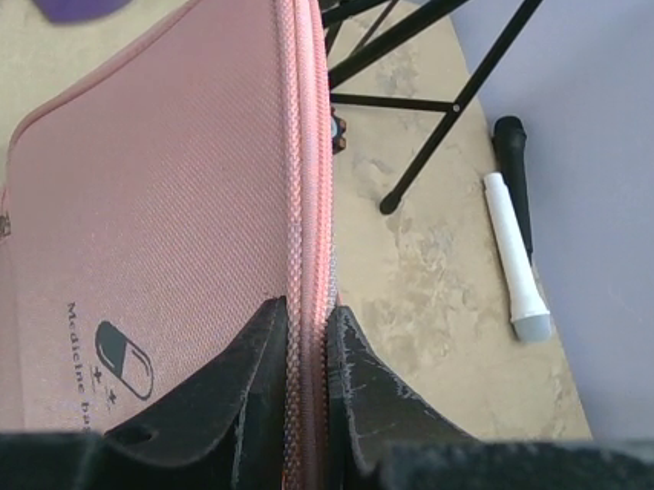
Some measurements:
nearer to lens (the point at [186, 213] / the point at [490, 371]): The point at [186, 213]
range to the point at [366, 124]: 696 mm
camera proximity the point at [640, 115] vs the point at [153, 314]: The point at [153, 314]
greater camera distance (the point at [463, 98], the point at [216, 299]): The point at [463, 98]
